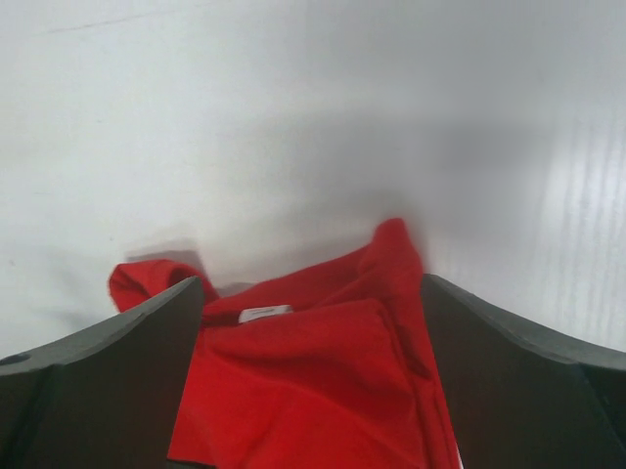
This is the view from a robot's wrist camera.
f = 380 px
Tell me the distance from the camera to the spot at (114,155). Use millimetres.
254 millimetres
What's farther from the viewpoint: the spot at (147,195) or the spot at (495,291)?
the spot at (147,195)
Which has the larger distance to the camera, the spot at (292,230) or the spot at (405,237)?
the spot at (292,230)
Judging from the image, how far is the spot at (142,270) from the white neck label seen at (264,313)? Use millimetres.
92 millimetres
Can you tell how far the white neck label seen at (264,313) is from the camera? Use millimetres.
198 millimetres
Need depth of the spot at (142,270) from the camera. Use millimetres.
237 millimetres
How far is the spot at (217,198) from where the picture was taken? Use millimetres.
233 millimetres
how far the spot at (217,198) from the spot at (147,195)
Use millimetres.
55 millimetres
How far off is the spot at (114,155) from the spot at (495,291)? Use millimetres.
247 millimetres
